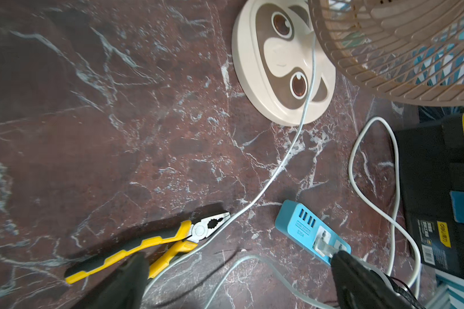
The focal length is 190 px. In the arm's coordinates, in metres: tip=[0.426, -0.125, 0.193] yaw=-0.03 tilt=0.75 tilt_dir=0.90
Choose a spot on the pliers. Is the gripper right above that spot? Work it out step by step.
Pliers: at (189, 233)
Where the gripper would land: (173, 207)
Error right in the image ≈ 0.016 m
Error up in the image ≈ -0.030 m
Image right, in the arm's axes = (cos(yaw), sin(yaw)) = (cos(-0.03), sin(-0.03)) = (1.000, -0.030)
Image up, in the arm's axes = (-sin(yaw), cos(yaw)) = (0.030, 1.000)
Move = error right × image right + error up × image up = 0.016 × (1.000, -0.030) + (-0.030) × (0.030, 1.000) = (0.015, -0.030) m
Goal = tip + move = (0.426, -0.125) + (0.015, -0.030) = (0.441, -0.155) m
Length of the move = √(0.015² + (-0.030)²) = 0.034 m
Lined up (within 0.02 m)? 0.034 ≥ 0.02, so no
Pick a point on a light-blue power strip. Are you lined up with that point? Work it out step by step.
Light-blue power strip: at (299, 224)
Where the gripper would land: (173, 207)
Error right in the image ≈ 0.184 m
Error up in the image ≈ -0.035 m
Image right, in the arm's axes = (cos(yaw), sin(yaw)) = (cos(-0.03), sin(-0.03)) = (1.000, -0.030)
Image up, in the arm's axes = (-sin(yaw), cos(yaw)) = (0.030, 1.000)
Move = error right × image right + error up × image up = 0.184 × (1.000, -0.030) + (-0.035) × (0.030, 1.000) = (0.183, -0.041) m
Goal = tip + move = (0.426, -0.125) + (0.183, -0.041) = (0.609, -0.166) m
Length of the move = √(0.183² + (-0.041)²) = 0.188 m
Lined up (within 0.02 m)? 0.188 ≥ 0.02, so no
